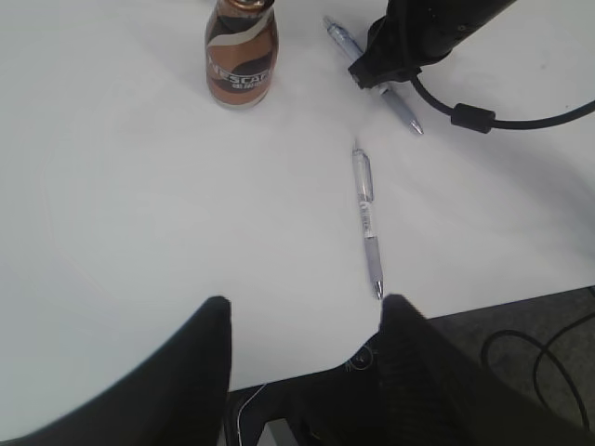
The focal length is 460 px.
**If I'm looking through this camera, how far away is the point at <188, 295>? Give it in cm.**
37.8

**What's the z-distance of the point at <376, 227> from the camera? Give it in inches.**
16.6

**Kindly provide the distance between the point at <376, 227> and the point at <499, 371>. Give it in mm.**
1100

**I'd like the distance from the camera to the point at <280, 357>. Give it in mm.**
382

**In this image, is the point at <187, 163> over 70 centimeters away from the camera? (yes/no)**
No

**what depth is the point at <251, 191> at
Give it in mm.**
406

